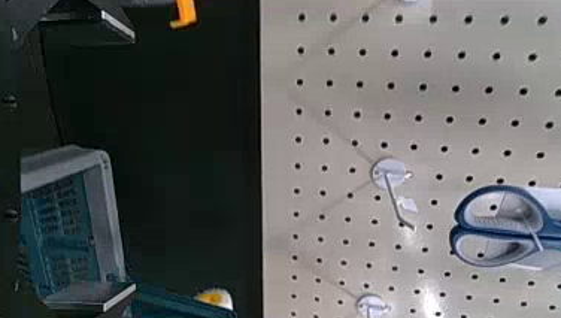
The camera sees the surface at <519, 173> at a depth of 0.301 meters.
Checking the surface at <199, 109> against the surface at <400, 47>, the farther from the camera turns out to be the surface at <199, 109>.
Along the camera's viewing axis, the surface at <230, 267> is 0.427 meters out.
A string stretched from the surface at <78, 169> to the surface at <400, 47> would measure 0.282 meters.
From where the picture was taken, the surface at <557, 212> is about 0.226 meters away.
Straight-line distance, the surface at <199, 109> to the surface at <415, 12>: 0.235 meters.
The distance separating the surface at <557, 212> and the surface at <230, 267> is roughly 0.351 meters.
